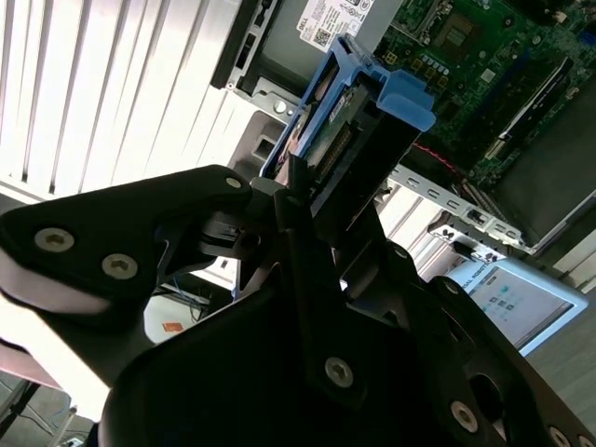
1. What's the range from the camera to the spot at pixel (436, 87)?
Maybe 16.6 in.
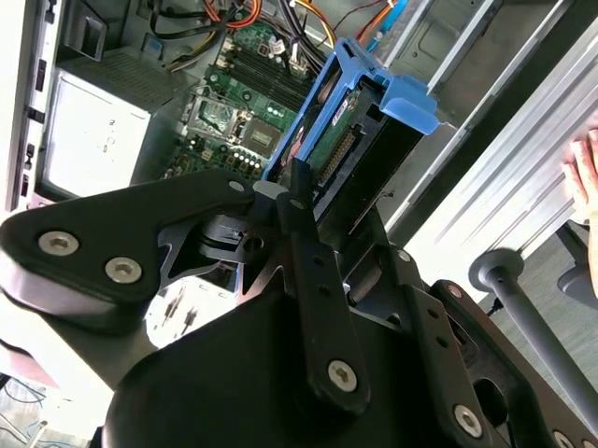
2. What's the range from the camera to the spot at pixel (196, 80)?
Maybe 17.2 in.
